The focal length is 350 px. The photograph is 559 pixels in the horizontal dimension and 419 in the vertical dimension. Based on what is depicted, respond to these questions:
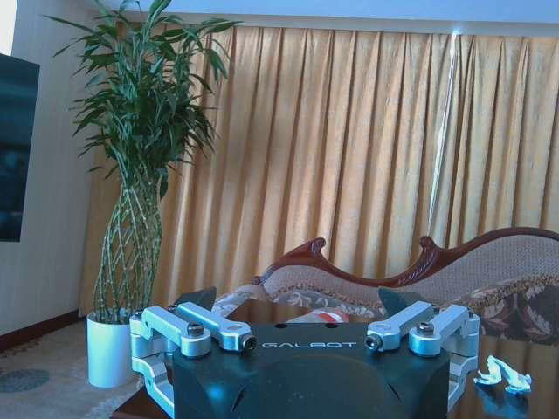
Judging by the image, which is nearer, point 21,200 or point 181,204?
point 21,200

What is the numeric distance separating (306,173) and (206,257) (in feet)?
3.045

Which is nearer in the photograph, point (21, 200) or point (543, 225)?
point (21, 200)

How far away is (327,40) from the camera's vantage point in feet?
7.890

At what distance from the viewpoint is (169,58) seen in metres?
1.940

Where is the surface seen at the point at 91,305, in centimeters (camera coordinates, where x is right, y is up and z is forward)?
(-135.2, -65.4, 242.7)

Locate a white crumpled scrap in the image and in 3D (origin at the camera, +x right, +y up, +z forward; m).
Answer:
(502, 373), at (0.284, -0.204, 0.435)

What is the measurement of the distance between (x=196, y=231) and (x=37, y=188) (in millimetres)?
1026

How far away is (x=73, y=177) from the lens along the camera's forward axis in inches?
95.16

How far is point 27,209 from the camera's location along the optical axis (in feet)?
6.862

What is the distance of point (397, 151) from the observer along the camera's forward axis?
7.623ft

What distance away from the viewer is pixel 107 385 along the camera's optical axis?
1.751m

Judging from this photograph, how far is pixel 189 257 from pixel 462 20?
7.786 feet

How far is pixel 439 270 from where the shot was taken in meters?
1.767

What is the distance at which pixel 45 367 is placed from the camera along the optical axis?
1.882 m

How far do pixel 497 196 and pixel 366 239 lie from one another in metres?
0.904

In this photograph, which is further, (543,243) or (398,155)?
(398,155)

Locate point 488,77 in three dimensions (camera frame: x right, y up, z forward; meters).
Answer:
(1.389, 0.918, 2.271)
